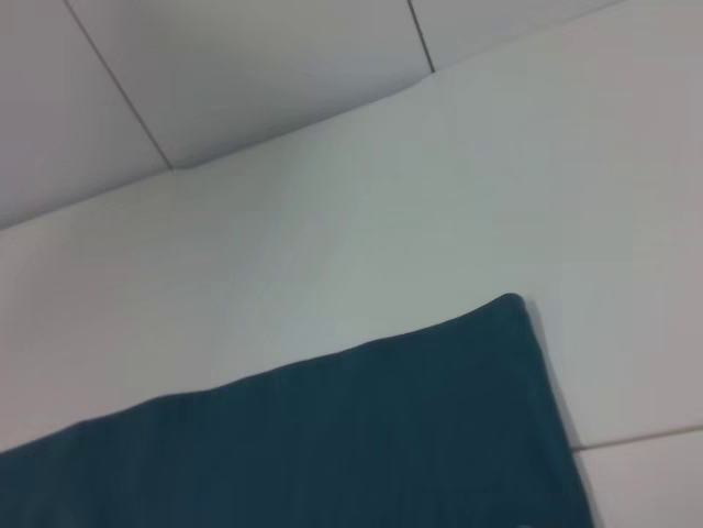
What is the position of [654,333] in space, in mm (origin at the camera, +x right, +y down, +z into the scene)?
(169, 39, 383)

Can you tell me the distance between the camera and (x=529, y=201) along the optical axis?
1.765ft

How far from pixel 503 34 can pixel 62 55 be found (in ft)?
1.822

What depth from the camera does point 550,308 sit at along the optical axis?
1.417 ft

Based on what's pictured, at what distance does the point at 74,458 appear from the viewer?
1.650 feet

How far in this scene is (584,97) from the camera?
0.641 m

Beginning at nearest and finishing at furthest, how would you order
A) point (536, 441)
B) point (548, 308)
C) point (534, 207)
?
1. point (536, 441)
2. point (548, 308)
3. point (534, 207)

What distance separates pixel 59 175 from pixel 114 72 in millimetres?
197

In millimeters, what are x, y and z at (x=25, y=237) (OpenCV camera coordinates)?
(-476, -41, 963)

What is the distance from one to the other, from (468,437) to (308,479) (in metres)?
0.099

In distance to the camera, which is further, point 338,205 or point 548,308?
point 338,205

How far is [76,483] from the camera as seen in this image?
1.573ft

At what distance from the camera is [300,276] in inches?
23.06

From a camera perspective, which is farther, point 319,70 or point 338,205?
point 319,70

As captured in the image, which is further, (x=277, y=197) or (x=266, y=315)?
(x=277, y=197)

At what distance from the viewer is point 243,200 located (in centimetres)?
76.9

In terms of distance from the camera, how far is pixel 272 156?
2.757 ft

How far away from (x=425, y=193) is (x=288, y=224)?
0.488 ft

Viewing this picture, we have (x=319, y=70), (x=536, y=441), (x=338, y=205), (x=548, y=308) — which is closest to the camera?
(x=536, y=441)

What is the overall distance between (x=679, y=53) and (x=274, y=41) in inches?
17.92

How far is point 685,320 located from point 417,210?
264 millimetres

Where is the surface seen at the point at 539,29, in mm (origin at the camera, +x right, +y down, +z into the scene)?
(214, -279, 793)

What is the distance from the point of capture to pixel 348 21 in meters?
0.801
